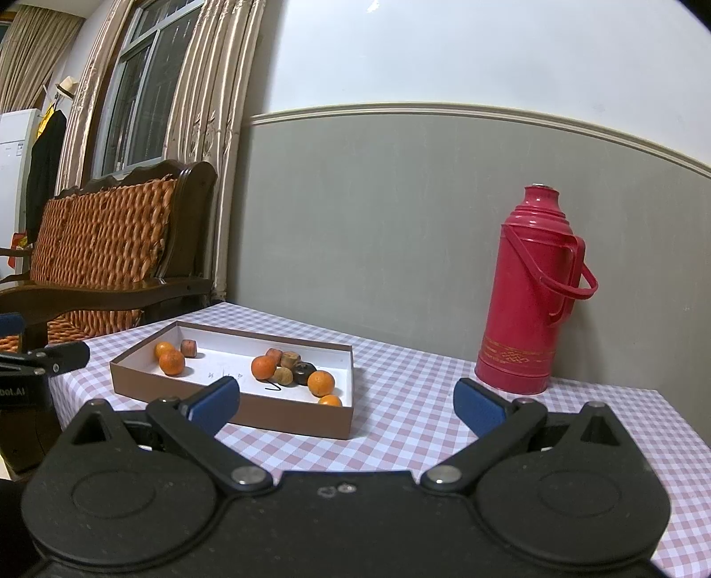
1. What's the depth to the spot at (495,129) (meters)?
The depth is 0.604 m.
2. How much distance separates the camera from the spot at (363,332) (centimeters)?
Its depth is about 79.9 cm.
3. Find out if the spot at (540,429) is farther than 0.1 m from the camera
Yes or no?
no
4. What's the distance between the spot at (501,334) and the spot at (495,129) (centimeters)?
Roughly 44.3 cm.
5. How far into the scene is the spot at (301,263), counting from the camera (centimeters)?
Depth: 84.7 cm.
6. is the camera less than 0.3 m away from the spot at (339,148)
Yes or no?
no
